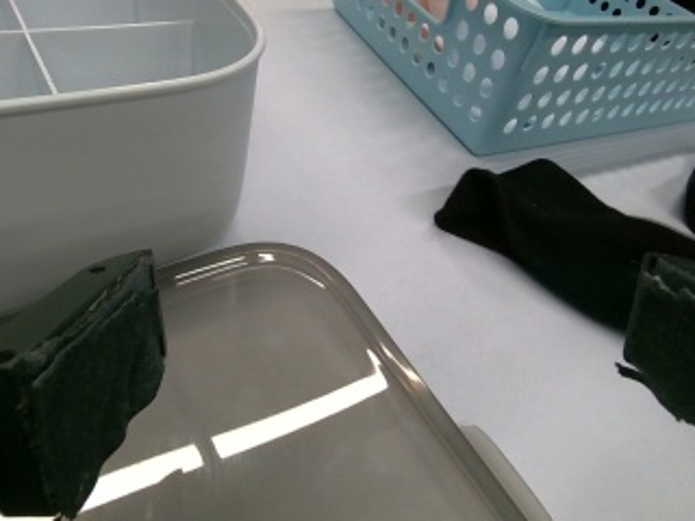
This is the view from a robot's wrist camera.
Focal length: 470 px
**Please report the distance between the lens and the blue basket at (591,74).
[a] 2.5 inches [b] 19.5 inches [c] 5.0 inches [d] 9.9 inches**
d

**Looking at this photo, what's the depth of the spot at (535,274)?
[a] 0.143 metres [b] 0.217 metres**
b

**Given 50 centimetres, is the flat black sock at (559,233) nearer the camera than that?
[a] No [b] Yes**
b

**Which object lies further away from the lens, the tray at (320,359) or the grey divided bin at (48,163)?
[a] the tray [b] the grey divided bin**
a

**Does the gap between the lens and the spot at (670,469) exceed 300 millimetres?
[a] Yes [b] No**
b

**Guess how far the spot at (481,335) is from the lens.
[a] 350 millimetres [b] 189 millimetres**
b

